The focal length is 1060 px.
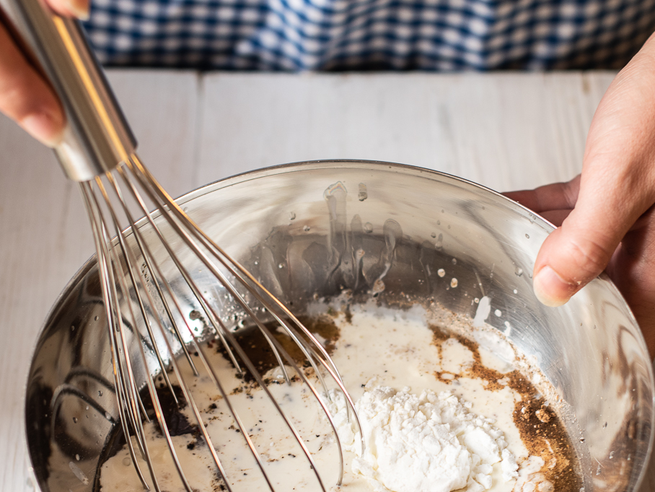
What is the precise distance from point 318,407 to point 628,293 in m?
0.24

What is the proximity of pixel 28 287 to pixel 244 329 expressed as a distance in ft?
0.68

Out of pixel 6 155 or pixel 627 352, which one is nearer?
pixel 627 352

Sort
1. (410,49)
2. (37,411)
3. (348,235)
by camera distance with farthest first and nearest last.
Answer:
(410,49) > (348,235) > (37,411)

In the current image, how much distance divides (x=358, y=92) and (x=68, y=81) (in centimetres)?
54

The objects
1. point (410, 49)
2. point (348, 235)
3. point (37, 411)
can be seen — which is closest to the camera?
point (37, 411)

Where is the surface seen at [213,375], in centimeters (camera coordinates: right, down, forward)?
(-7, 8, 65)

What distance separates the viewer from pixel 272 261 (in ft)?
2.81

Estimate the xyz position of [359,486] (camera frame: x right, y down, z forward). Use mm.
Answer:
(22, 168, 727)

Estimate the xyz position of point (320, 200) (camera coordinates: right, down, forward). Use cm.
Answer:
(-1, -3, 83)

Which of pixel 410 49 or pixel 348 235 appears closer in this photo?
pixel 348 235

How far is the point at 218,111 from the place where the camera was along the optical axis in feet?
3.45

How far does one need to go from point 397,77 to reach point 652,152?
0.42m

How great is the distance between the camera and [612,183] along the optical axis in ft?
2.26

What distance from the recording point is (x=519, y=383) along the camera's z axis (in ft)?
2.63

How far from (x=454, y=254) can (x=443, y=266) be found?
0.01m

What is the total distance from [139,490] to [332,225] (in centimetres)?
26

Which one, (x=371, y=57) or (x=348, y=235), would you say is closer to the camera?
(x=348, y=235)

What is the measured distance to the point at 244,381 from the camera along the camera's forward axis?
2.61 feet

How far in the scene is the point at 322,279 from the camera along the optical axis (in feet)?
2.84

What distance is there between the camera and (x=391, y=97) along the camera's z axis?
1.06m

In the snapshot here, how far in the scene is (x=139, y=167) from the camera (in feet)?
1.96

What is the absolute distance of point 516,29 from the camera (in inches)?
46.2
